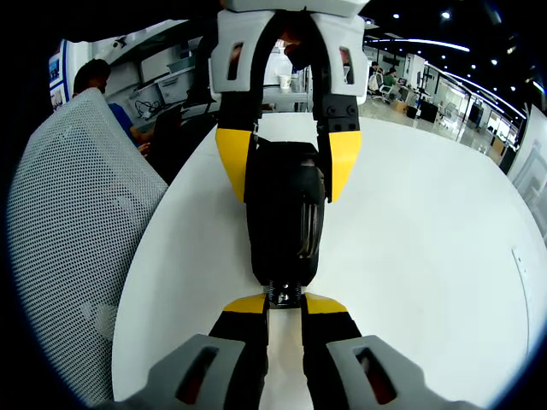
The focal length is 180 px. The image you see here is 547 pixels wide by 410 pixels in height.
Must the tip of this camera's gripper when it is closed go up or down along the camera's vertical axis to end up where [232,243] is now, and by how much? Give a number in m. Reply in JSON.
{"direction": "up", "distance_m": 0.031}

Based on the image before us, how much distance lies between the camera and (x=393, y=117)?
265.0 cm

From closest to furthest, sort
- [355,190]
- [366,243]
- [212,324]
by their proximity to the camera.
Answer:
[212,324] → [366,243] → [355,190]

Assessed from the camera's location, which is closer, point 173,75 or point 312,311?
point 312,311

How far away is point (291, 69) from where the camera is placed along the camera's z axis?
87.5 cm

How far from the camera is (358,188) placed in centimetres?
20.6

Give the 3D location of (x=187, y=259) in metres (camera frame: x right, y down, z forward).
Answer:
(-0.086, 0.046, 0.148)

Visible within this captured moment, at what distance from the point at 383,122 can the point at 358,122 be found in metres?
0.419

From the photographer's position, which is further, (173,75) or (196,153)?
(173,75)

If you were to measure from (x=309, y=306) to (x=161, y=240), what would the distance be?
0.534 ft

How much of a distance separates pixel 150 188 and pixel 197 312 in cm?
18.1

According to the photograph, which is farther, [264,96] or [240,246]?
[264,96]

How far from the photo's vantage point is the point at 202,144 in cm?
30.9

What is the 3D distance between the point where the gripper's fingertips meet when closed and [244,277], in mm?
36

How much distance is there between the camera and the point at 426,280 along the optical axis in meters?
0.119

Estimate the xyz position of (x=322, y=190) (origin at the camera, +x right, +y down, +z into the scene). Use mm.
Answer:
(25, -12, 104)

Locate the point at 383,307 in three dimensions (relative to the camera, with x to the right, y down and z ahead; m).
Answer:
(0.082, 0.077, 0.111)

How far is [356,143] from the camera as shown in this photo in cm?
10.2

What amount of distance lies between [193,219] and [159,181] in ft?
0.327

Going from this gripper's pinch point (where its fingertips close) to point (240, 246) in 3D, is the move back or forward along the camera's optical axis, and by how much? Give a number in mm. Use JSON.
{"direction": "forward", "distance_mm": 33}

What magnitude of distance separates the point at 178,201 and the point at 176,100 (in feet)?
4.011

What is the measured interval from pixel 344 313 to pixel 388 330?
0.216ft

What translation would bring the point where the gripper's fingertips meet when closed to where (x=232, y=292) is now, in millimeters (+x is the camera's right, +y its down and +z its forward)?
(-41, 3, 3)

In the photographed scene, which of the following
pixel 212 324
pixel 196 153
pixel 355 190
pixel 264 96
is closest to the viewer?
pixel 212 324

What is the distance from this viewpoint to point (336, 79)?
8.2 centimetres

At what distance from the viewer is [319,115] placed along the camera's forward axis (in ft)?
0.322

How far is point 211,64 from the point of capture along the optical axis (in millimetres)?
75
